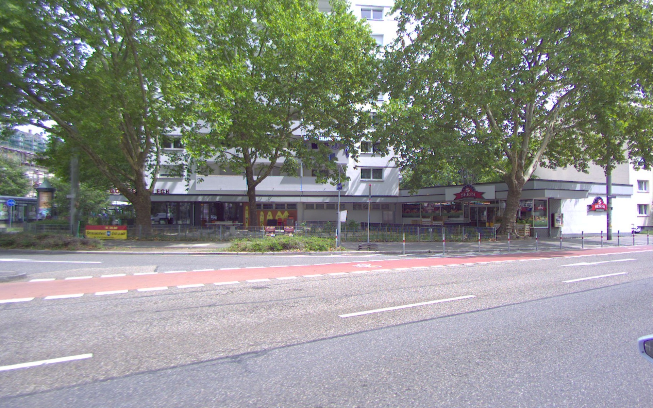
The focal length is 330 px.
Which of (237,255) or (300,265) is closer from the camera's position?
(300,265)

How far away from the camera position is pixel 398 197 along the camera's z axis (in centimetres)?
3327

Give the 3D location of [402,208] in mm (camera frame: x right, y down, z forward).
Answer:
(7737, 220, 35280)

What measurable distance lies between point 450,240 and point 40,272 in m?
18.0

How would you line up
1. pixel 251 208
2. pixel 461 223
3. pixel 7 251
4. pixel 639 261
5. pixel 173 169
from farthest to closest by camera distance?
pixel 173 169 > pixel 251 208 > pixel 461 223 > pixel 7 251 > pixel 639 261

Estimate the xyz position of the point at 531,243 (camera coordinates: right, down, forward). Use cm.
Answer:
(1133, 197, 1873)

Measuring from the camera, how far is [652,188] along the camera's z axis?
41188 mm

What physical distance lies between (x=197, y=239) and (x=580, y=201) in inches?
1179

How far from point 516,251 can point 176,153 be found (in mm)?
26452

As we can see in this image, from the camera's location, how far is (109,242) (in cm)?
1783

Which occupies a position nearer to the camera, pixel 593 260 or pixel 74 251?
pixel 593 260

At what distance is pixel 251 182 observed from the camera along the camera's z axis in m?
28.1

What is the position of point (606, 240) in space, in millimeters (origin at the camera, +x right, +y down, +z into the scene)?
(17934, 2111, 21620)

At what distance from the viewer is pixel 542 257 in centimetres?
1198

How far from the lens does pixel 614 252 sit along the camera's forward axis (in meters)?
14.1

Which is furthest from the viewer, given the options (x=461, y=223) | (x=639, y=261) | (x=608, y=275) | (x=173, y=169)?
(x=173, y=169)

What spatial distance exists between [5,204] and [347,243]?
1735 inches

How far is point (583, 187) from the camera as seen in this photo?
25.1 metres

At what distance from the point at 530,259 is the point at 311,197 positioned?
23.2m

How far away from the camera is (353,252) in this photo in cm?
1365

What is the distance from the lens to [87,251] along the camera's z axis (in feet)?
43.5

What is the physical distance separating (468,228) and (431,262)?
14.8m

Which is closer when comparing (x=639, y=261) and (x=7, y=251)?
(x=639, y=261)
